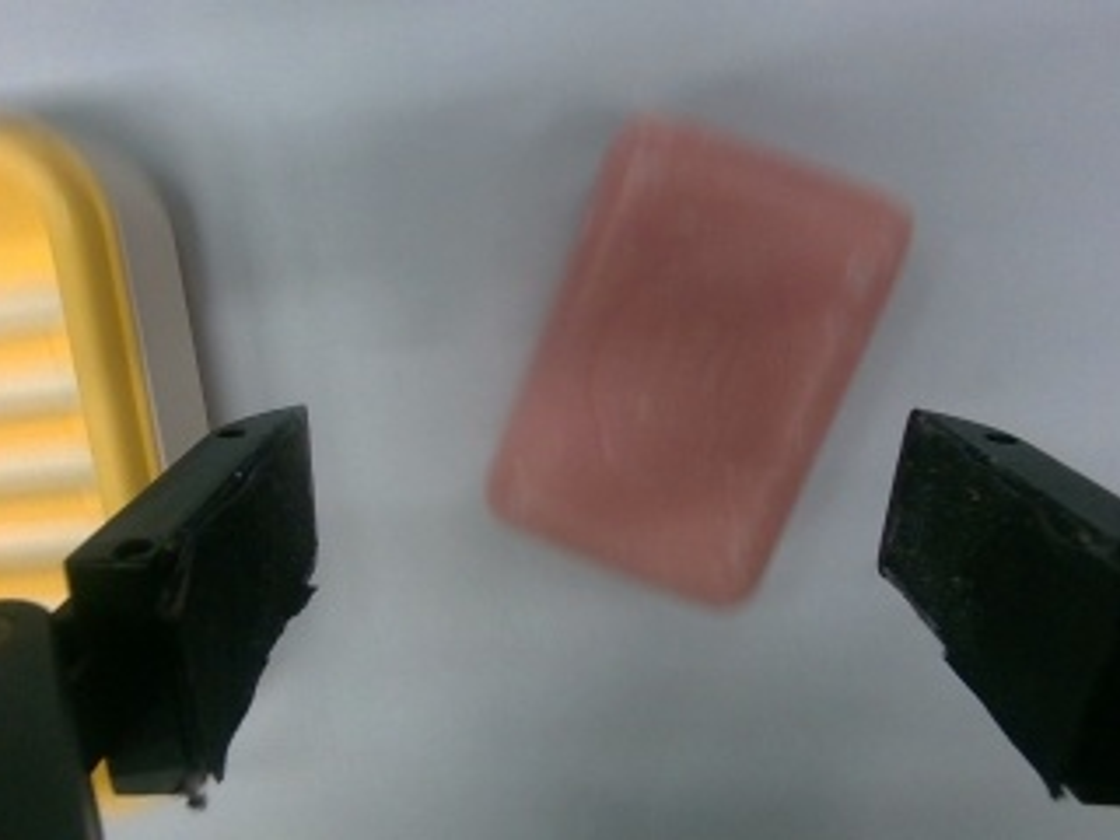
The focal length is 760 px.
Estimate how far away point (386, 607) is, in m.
0.173
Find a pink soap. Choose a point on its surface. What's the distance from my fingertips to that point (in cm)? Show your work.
Where the fingertips would meet: at (583, 463), depth ≈ 11.2 cm
Pink soap: at (740, 253), depth ≈ 12.5 cm
Ahead = object depth − fingertip depth = 12.5 − 11.2 = 1.3 cm
Right of the fingertips ≈ 2.7 cm
Down from the fingertips ≈ -3.4 cm
Distance = √(ahead² + right² + down²) = √(1.3² + 2.7² + (-3.4)²) = 4.5 cm
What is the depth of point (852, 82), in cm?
14.4
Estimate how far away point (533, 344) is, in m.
0.159
